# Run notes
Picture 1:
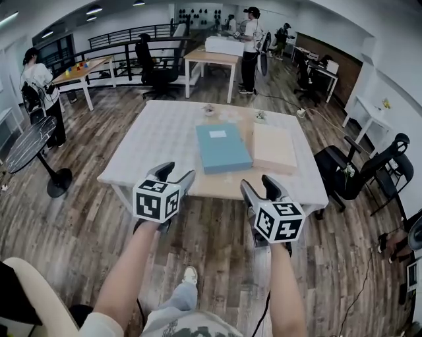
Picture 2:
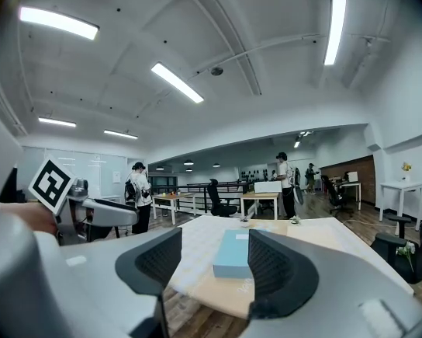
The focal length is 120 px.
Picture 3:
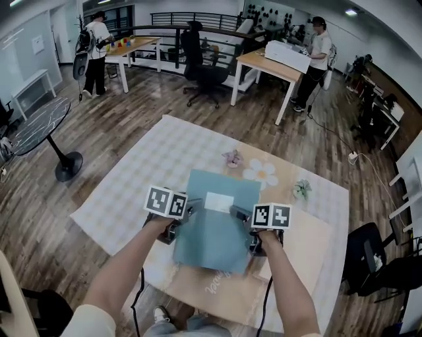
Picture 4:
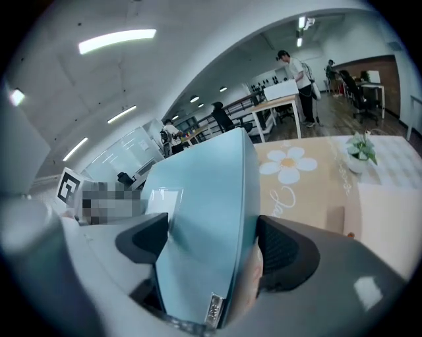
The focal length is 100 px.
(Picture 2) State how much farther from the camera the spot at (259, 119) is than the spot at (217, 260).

roughly 2.37 m

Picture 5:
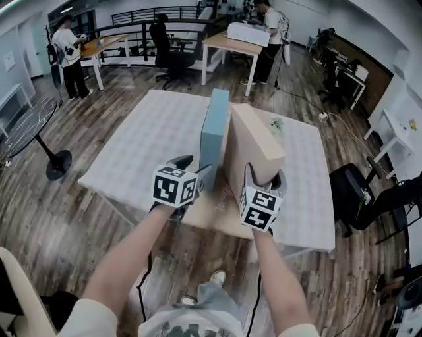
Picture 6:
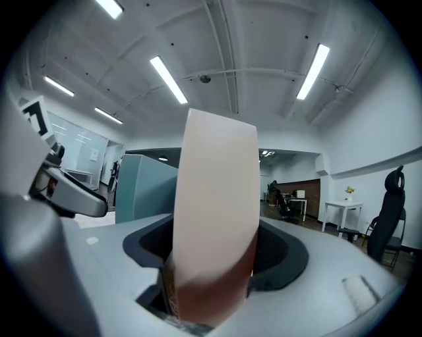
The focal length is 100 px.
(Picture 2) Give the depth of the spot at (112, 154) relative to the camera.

roughly 4.00 m

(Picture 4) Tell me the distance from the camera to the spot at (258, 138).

roughly 2.15 m

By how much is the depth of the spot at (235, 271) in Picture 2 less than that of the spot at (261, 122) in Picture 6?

2.35 m

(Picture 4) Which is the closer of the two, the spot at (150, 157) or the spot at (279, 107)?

the spot at (279, 107)

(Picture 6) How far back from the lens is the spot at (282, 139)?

roughly 2.42 m

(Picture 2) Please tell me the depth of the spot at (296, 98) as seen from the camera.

roughly 2.24 m

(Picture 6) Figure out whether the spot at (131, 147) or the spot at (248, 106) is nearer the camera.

the spot at (248, 106)

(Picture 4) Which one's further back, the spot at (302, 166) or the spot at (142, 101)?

the spot at (142, 101)

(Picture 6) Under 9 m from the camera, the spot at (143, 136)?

yes

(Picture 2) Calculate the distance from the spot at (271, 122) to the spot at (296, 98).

roughly 0.91 m

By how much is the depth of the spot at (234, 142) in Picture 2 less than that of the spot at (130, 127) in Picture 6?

1.01 m

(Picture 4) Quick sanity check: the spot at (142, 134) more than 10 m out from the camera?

no

